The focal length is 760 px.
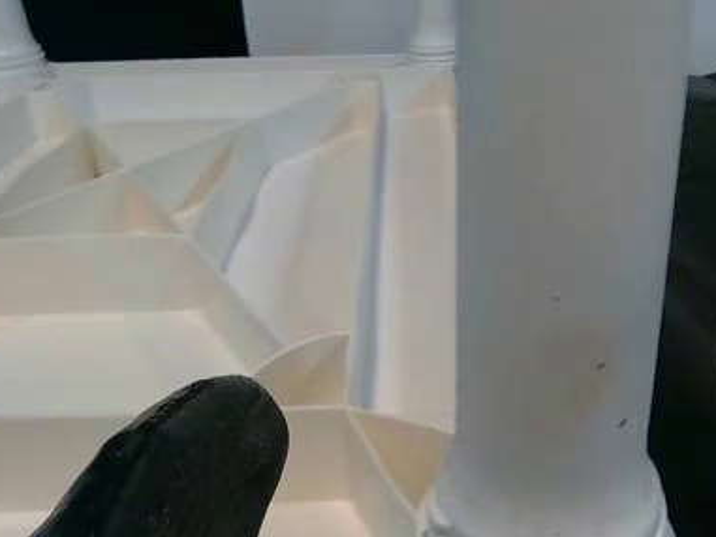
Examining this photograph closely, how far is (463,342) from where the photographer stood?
127mm

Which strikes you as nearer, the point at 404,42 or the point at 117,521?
the point at 117,521

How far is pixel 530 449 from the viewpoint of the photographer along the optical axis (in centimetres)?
12.4

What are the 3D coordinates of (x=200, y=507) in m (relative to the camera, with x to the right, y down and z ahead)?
(-0.015, 0.024, 0.076)

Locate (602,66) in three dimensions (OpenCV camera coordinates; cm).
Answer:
(3.3, -2.7, 10.0)

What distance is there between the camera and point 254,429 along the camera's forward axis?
94mm

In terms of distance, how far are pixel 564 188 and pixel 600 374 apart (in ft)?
0.104

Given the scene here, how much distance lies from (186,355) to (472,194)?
138mm

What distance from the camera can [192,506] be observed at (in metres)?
0.075

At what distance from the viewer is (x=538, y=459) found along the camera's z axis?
0.407 ft

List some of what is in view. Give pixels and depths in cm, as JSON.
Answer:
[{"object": "leg", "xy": [566, 211], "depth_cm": 10.7}]

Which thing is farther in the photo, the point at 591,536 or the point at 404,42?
the point at 404,42

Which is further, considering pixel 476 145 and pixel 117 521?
pixel 476 145

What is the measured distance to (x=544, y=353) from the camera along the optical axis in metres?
0.116

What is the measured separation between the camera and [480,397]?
0.127m

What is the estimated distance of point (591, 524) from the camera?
12.7 cm

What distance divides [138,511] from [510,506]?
0.079 meters
